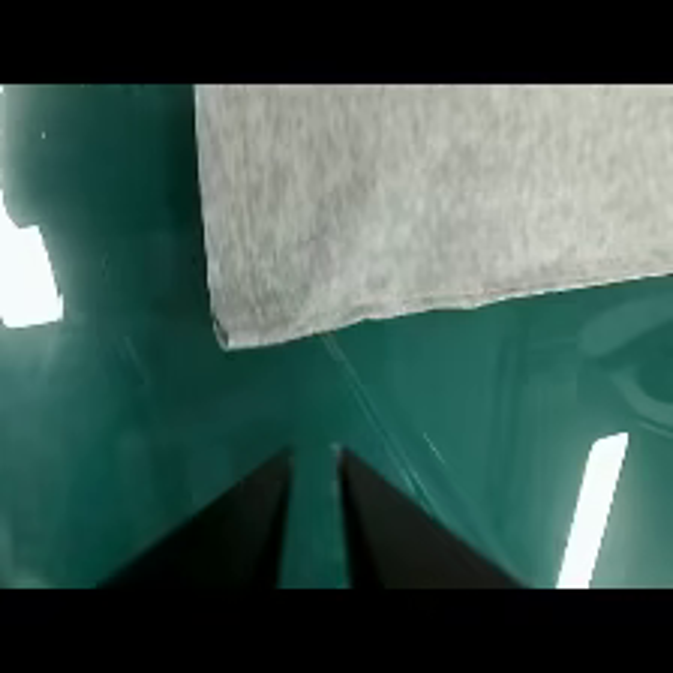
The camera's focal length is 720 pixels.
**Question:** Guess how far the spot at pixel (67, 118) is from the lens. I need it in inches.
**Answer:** 7.3 inches

